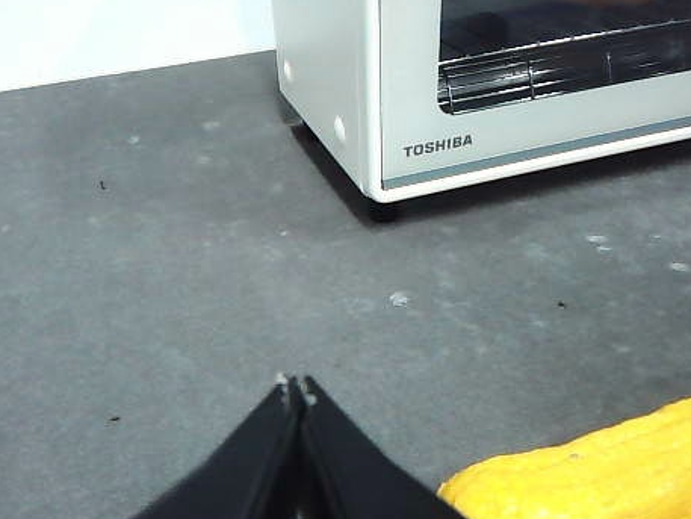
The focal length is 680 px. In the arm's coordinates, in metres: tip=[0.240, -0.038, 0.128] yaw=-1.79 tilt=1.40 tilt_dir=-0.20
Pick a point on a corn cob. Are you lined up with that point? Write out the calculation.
Corn cob: pixel (626, 469)
Where the gripper would land, going straight down: below the picture
Error right in the picture ≈ 0.089 m
Error up in the picture ≈ 0.054 m
Picture right, in the arm's axes = (cos(yaw), sin(yaw)) = (cos(-1.79), sin(-1.79)) = (-0.217, -0.976)
Picture up, in the arm's axes = (-sin(yaw), cos(yaw)) = (0.976, -0.217)
Move = error right × picture right + error up × picture up = 0.089 × (-0.217, -0.976) + 0.054 × (0.976, -0.217) = (0.033, -0.099) m
Goal = tip + move = (0.240, -0.038) + (0.033, -0.099) = (0.273, -0.137) m
Length of the move = √(0.033² + (-0.099)²) = 0.104 m
Lined up (within 0.02 m)? 0.104 ≥ 0.02, so no
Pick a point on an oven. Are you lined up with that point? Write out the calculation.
Oven: pixel (331, 34)
Where the gripper would land, going straight down: below the picture
Error right in the picture ≈ 0.018 m
Error up in the picture ≈ 0.308 m
Picture right, in the arm's axes = (cos(yaw), sin(yaw)) = (cos(-1.79), sin(-1.79)) = (-0.217, -0.976)
Picture up, in the arm's axes = (-sin(yaw), cos(yaw)) = (0.976, -0.217)
Move = error right × picture right + error up × picture up = 0.018 × (-0.217, -0.976) + 0.308 × (0.976, -0.217) = (0.297, -0.084) m
Goal = tip + move = (0.240, -0.038) + (0.297, -0.084) = (0.537, -0.122) m
Length of the move = √(0.297² + (-0.084)²) = 0.309 m
Lined up (within 0.02 m)? 0.309 ≥ 0.02, so no
